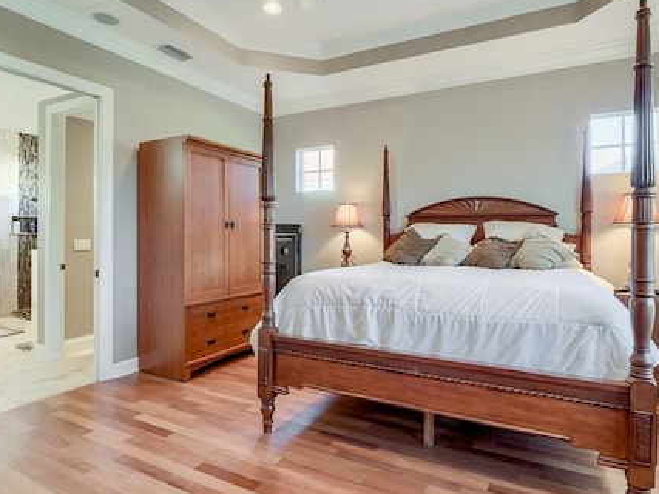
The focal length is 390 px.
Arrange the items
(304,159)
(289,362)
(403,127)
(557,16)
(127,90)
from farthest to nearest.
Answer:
(304,159)
(403,127)
(127,90)
(557,16)
(289,362)

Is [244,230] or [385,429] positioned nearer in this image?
[385,429]

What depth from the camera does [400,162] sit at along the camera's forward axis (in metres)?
4.38

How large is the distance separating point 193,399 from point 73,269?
2.26 metres

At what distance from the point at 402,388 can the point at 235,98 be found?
3.89m

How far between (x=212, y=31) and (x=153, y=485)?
350 centimetres

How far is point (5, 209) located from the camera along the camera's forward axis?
18.9 feet

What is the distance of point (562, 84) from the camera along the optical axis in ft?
11.5

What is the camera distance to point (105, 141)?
134 inches

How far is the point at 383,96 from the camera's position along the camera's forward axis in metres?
4.44

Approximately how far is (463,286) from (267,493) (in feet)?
4.48

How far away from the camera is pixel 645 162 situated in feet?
5.12

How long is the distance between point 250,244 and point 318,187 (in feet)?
4.60

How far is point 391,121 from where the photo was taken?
4.44m

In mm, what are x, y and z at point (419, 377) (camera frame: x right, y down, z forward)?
(463, 662, 2016)

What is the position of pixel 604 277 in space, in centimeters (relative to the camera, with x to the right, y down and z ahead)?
(245, 26, 338)

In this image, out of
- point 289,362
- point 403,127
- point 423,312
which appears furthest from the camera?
point 403,127

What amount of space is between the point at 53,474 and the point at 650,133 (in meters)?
3.20

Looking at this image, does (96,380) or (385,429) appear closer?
(385,429)

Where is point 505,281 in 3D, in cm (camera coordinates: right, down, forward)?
(97, 19, 213)

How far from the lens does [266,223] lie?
2.44 metres

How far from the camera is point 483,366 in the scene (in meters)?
1.84

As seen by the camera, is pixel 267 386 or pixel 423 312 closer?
pixel 423 312
